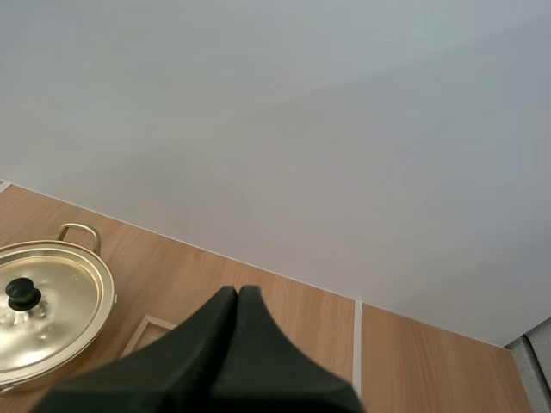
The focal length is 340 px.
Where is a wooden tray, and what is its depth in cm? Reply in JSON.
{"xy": [151, 329], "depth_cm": 42.6}
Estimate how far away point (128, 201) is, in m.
0.519
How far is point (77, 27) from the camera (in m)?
0.356
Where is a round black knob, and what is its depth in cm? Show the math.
Location: (23, 296)
Endpoints: (19, 277), (27, 309)
Size in the image = √((27 - 19)² + (309 - 277)²) = 33 px
True size ≈ 3.5 cm
Distance from the camera = focal length × true size / size in the image = 340 × 3.5 / 33 = 36.1 cm
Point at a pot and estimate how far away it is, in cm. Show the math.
Location: (58, 296)
Endpoints: (57, 237), (57, 376)
Size in the image = 376 - 237 = 139 px
True size ≈ 16.4 cm
Distance from the camera = focal length × true size / size in the image = 340 × 16.4 / 139 = 40.1 cm
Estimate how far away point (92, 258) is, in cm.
40.8
